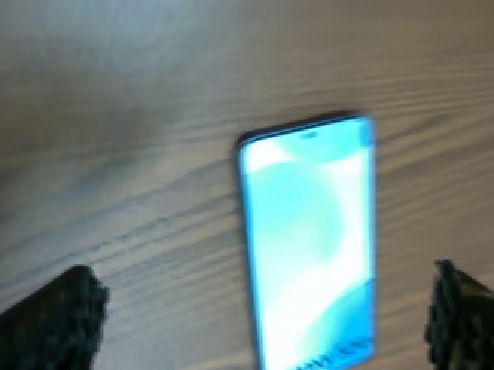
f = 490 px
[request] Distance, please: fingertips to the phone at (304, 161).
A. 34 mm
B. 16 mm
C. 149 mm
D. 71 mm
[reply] C. 149 mm
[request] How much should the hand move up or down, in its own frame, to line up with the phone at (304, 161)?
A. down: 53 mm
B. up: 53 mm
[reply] A. down: 53 mm
